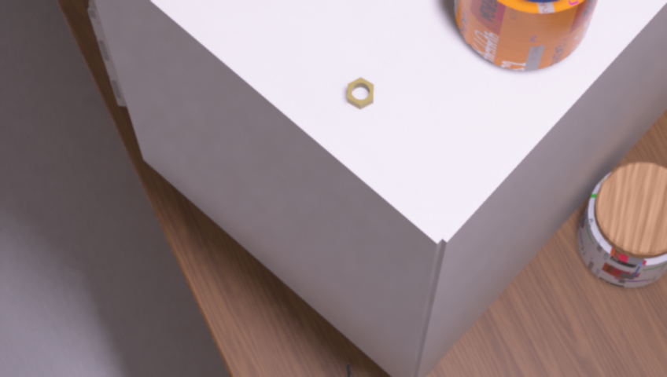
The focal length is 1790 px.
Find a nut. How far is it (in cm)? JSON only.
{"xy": [360, 84], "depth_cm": 109.4}
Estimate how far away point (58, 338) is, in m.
2.124
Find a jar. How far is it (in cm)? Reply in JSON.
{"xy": [627, 226], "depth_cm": 142.6}
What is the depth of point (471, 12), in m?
1.060
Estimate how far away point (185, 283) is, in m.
2.145
